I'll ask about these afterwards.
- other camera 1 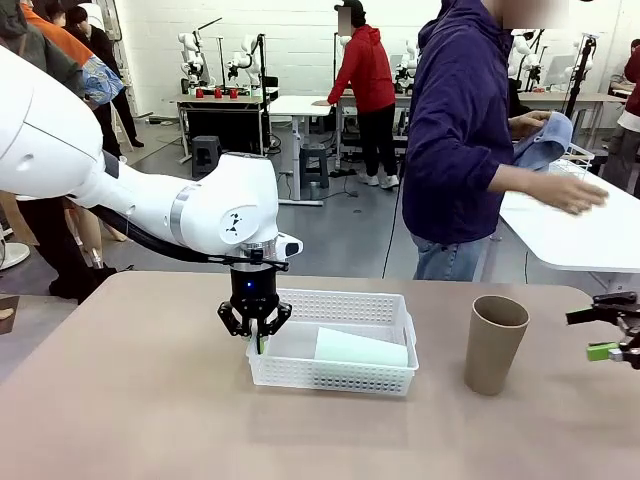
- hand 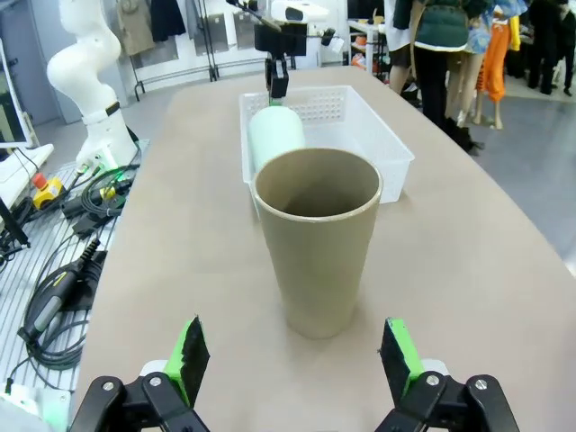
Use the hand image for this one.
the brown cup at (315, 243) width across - 7cm
